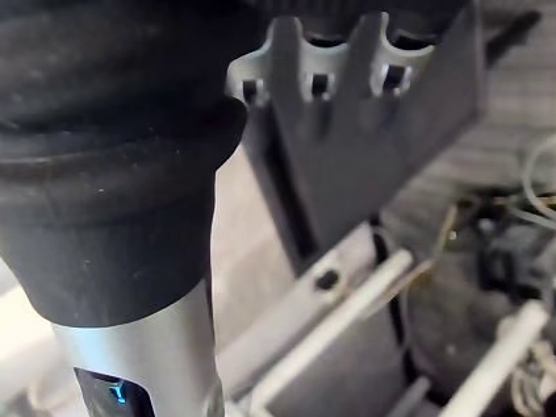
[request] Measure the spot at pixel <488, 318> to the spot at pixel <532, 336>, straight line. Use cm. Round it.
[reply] 19
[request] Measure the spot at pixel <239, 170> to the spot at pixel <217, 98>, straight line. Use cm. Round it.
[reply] 27
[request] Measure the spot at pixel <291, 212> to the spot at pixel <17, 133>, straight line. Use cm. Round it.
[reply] 33
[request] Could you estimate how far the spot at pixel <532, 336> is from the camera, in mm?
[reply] 946
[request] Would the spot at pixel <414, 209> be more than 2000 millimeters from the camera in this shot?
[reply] no
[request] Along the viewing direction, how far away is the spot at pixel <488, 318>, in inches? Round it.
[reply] 45
